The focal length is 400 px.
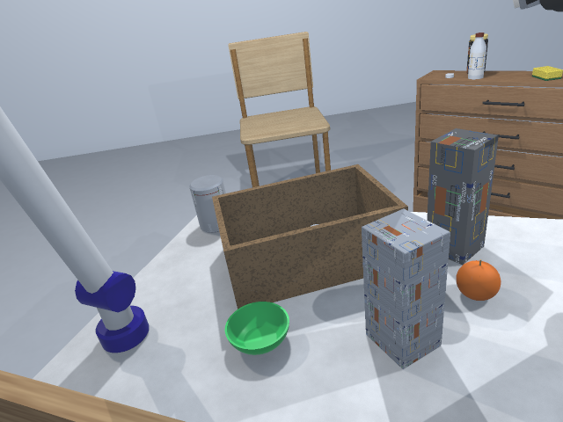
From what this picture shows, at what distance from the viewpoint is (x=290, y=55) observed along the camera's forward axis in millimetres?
2135

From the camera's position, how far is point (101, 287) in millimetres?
566

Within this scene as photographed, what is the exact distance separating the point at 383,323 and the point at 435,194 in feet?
0.85

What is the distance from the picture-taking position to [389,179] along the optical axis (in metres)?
2.38

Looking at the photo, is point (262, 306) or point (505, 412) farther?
point (262, 306)

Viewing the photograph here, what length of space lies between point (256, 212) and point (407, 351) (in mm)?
398

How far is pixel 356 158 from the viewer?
2721 millimetres

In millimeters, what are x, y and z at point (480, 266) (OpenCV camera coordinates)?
(292, 82, 593)

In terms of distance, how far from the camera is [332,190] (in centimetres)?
82.0

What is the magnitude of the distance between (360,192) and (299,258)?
244mm

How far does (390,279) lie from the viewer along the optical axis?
477 mm

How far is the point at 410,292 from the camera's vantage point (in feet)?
1.53

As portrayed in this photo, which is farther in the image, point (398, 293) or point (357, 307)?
point (357, 307)

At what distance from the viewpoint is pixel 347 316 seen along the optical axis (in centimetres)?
61.7

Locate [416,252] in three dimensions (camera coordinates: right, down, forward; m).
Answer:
(0.148, 0.046, 0.443)

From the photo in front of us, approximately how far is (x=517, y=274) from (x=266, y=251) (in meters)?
0.41

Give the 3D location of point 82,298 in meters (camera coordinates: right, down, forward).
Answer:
(-0.287, 0.126, 0.582)

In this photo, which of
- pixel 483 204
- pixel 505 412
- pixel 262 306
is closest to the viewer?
pixel 505 412

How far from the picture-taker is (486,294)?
584 mm

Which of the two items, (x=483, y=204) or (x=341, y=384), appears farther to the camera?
(x=483, y=204)

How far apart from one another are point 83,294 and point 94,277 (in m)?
0.05

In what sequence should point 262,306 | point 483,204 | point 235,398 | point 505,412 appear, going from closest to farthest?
point 505,412
point 235,398
point 262,306
point 483,204

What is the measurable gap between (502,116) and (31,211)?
1634 mm
